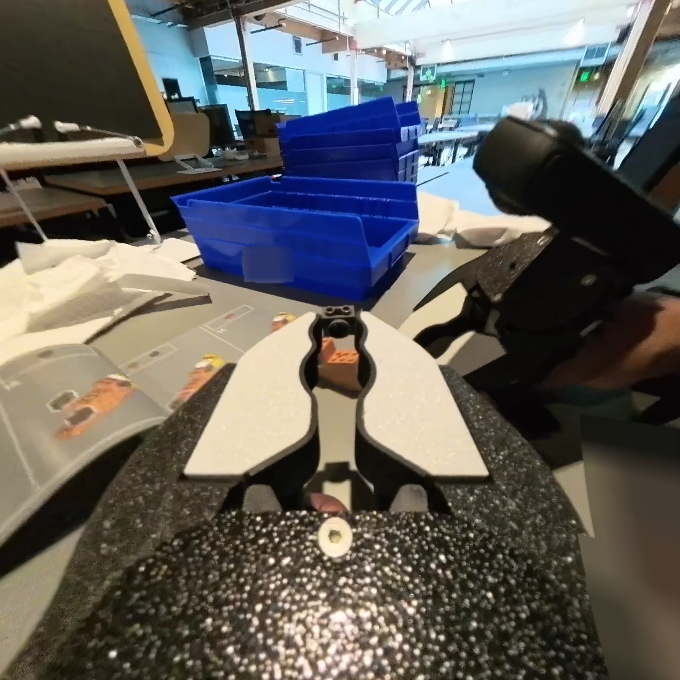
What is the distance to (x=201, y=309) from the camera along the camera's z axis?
0.352 meters

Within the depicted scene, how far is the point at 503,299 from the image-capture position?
0.175m

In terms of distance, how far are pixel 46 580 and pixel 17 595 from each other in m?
0.011

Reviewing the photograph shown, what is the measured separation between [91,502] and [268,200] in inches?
20.27

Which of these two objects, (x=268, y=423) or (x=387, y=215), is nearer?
(x=268, y=423)

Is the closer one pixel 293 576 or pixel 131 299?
pixel 293 576

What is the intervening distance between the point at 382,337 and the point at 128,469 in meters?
0.081

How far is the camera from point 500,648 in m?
0.039

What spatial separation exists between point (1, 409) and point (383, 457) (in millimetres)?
247

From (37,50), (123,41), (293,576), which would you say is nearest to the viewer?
(293,576)

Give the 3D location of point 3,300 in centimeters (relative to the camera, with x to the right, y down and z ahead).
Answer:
(-36.3, -4.4, 31.1)

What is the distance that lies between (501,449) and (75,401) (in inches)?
9.14

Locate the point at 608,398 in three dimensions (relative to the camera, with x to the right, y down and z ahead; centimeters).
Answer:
(21.0, 4.5, 22.9)

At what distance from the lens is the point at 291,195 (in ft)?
1.734

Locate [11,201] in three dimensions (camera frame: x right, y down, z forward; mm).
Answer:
(-1562, -665, 1369)

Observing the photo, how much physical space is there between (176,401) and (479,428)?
0.226m

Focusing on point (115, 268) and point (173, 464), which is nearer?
point (173, 464)

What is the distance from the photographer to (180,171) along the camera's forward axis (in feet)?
5.475

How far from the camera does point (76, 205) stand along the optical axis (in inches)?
49.75

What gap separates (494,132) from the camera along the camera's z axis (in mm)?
121

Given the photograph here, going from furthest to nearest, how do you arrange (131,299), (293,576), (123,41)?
(123,41) > (131,299) > (293,576)

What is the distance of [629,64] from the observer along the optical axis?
3.737 metres

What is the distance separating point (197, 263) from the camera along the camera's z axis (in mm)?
470
